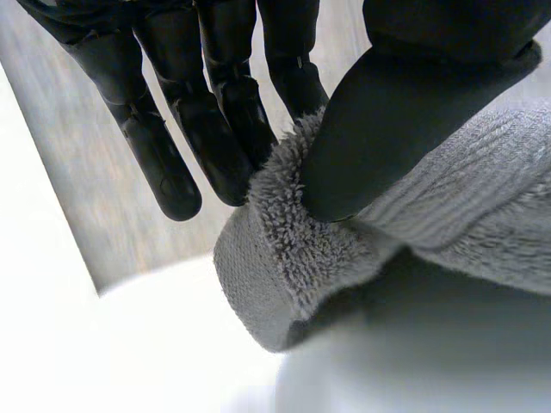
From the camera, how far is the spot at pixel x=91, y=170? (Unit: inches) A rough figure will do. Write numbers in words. Twenty-two inches.
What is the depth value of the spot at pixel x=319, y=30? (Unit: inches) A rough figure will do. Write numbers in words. Twenty-two inches.
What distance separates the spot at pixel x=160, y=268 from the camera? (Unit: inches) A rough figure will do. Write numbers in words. Twenty-four inches.
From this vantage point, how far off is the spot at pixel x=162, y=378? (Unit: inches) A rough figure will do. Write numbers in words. Eleven inches.
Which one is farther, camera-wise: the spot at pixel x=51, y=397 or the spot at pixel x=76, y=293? The spot at pixel x=76, y=293.
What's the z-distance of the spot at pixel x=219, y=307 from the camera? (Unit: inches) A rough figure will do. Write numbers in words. Fifteen inches.
